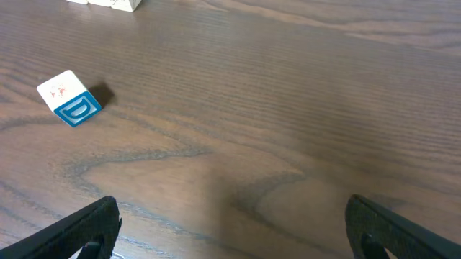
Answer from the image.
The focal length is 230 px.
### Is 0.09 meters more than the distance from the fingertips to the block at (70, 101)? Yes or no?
No.

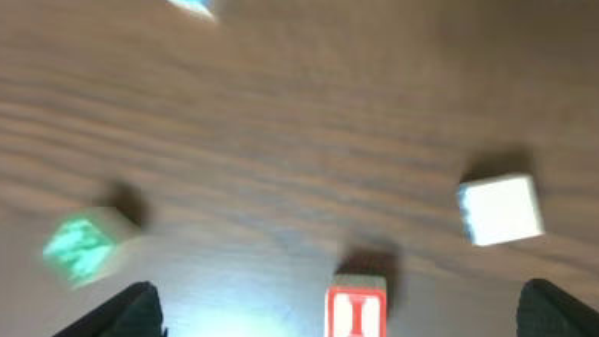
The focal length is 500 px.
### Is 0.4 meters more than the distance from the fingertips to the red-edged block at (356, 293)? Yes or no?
Yes.

